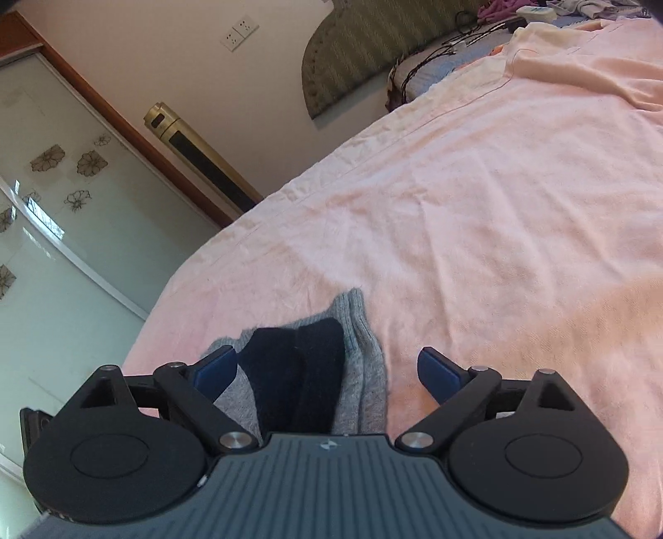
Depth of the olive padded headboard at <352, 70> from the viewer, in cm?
104.1 cm

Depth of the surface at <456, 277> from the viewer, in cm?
18.1 cm

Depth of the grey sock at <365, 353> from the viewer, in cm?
19.0 cm

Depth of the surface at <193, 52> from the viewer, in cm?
101.6 cm

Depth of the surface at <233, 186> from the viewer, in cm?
125.3 cm

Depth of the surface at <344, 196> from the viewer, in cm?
38.0 cm

